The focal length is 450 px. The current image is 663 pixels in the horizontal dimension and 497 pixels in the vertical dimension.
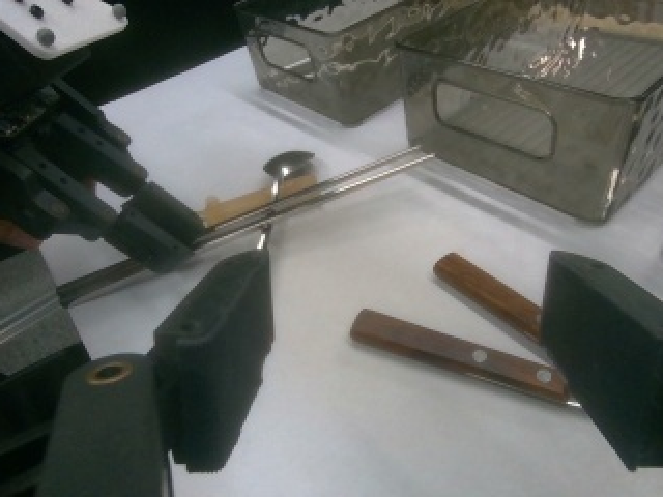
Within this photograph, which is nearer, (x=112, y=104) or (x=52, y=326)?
(x=112, y=104)

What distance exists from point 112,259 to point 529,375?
0.858 ft

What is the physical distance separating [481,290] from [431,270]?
0.035m

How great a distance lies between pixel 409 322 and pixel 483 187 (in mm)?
115

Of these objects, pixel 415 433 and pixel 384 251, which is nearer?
pixel 415 433

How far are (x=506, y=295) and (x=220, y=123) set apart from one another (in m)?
0.312

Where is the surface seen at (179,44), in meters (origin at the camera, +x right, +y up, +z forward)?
(-0.376, 0.509, 1.151)

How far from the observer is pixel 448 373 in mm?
197

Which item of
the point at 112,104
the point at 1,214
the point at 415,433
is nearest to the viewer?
the point at 415,433

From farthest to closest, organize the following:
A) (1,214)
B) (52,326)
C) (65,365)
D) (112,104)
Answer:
1. (52,326)
2. (112,104)
3. (65,365)
4. (1,214)

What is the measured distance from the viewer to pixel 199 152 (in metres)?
0.389

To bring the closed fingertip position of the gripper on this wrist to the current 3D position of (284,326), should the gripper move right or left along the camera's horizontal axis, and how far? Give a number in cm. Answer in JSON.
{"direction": "left", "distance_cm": 4.1}

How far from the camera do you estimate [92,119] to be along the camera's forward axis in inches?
9.93

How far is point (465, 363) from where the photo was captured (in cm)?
18.9

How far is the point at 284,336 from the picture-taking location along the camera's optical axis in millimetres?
232

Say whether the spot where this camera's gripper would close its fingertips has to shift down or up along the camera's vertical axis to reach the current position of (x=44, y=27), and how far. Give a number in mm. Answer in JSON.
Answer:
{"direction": "up", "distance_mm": 90}

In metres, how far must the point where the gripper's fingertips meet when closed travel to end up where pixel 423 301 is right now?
0.123

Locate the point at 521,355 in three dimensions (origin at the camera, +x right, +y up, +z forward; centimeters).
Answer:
(8.6, -4.8, 19.6)

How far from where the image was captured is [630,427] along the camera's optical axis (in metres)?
0.069

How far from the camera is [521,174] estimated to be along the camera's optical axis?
26.0cm

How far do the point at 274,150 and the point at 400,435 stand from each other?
0.835ft

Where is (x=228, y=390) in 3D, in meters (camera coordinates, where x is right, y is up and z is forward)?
(-0.016, -0.023, 0.074)

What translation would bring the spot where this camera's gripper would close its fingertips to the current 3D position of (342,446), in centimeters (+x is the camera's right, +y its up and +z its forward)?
(-1.3, -7.5, 7.4)

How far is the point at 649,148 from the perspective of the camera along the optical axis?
23.0 centimetres

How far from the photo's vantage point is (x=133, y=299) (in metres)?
0.275

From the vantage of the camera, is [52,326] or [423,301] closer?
[423,301]

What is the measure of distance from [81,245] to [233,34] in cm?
103.9
